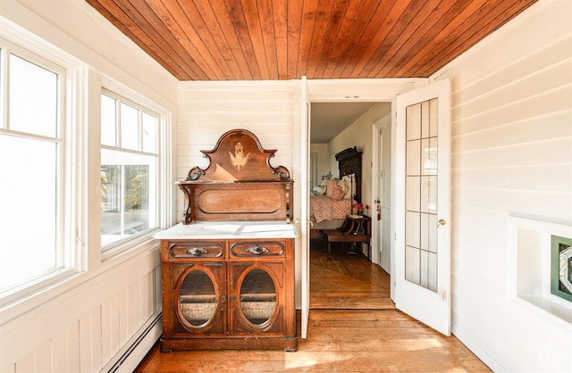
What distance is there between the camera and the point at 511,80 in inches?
63.9

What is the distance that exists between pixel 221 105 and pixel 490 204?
254cm

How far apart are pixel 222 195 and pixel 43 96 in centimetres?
148

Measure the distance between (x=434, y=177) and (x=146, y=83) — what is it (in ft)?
8.78

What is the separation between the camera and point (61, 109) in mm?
1336

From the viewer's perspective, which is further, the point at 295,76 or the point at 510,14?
the point at 295,76

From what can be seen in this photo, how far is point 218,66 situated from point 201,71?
0.23 metres

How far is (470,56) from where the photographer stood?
1.96 metres

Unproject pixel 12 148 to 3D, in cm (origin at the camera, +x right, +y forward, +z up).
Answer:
(-124, 110, 17)

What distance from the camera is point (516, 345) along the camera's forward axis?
161cm

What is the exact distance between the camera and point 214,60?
209cm

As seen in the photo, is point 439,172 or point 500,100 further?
point 439,172

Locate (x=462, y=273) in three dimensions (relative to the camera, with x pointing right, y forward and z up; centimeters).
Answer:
(152, 209, -75)

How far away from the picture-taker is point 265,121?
2562mm

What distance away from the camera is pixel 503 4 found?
4.73 feet

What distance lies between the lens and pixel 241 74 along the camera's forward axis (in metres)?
2.39

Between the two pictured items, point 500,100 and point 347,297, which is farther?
point 347,297

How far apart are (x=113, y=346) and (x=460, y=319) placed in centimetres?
270

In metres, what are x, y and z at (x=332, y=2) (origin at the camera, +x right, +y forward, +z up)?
(0.27, 1.40, 1.06)

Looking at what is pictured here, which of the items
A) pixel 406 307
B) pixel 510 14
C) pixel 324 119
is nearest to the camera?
pixel 510 14

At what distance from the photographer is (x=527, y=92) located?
1.52m

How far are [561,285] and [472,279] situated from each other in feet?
1.87

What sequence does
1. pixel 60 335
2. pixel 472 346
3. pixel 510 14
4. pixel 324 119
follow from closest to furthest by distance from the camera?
pixel 60 335 → pixel 510 14 → pixel 472 346 → pixel 324 119
